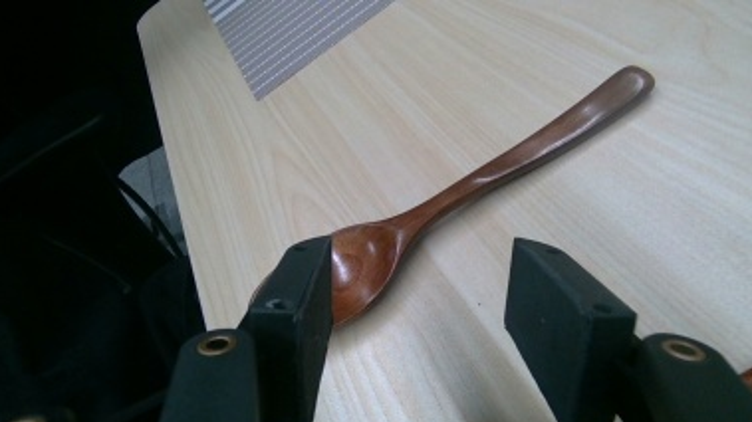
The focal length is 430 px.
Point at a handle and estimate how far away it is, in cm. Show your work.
Location: (627, 84)
Edge pixels: (408, 233), (650, 73)
Size in pixels = √((650 − 408)² + (233 − 73)²) = 290 px
True size ≈ 11.2 cm
Distance = focal length × true size ÷ size in pixels = 430 × 11.2 ÷ 290 = 16.6 cm
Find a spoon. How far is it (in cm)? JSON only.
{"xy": [372, 244], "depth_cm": 17.2}
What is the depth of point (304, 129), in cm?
25.0
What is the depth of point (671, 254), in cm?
13.7
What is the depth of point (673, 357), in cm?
6.4
